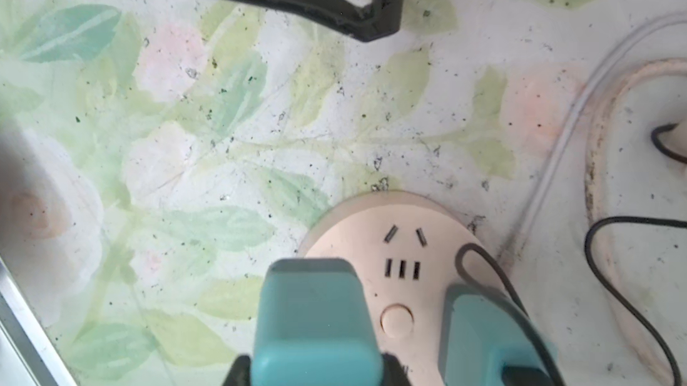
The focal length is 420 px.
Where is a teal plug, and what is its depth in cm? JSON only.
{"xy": [318, 360], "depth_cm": 7.9}
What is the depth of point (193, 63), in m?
0.21
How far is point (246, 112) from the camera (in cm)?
21.2
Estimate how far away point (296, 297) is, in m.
0.10
